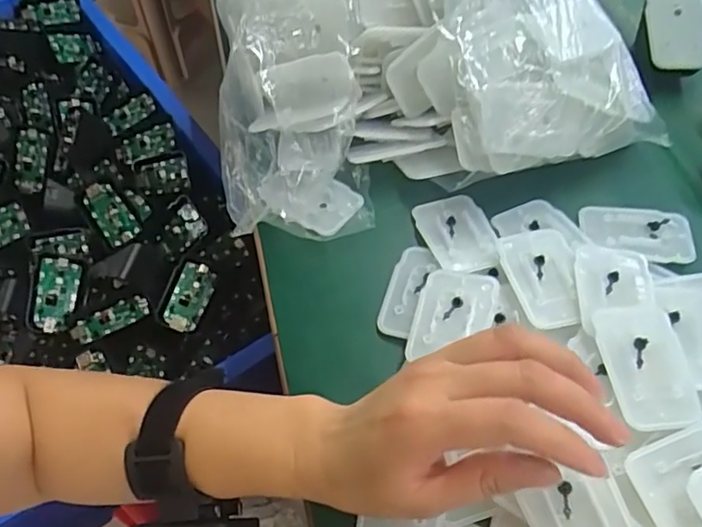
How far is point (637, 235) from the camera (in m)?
0.376
